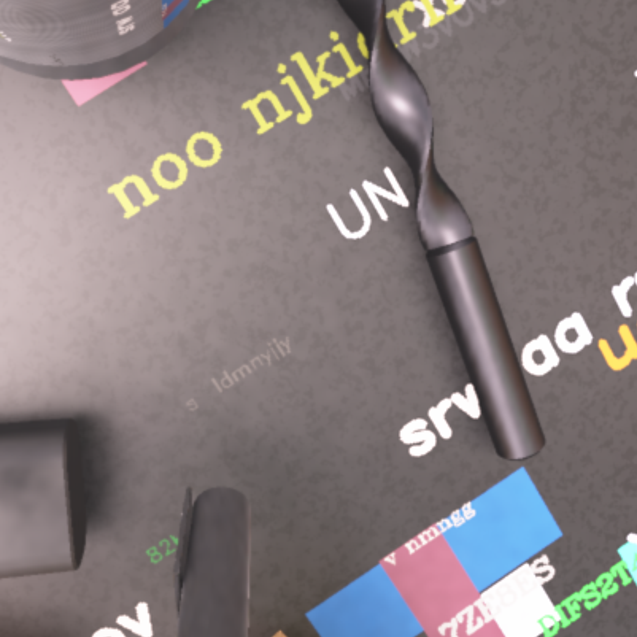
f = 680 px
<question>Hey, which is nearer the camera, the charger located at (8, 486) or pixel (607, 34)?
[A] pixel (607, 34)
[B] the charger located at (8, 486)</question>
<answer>[B]</answer>
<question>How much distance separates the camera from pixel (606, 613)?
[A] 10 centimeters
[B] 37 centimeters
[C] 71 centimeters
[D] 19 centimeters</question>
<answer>[D]</answer>
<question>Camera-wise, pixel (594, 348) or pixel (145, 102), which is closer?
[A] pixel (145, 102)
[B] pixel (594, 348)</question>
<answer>[A]</answer>
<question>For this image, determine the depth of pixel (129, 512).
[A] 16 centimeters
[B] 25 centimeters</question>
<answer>[A]</answer>
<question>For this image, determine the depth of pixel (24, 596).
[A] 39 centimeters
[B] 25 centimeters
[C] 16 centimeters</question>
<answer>[C]</answer>
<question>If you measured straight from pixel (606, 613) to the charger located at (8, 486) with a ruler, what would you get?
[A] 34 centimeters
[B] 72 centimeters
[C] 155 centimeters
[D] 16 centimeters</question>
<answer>[D]</answer>
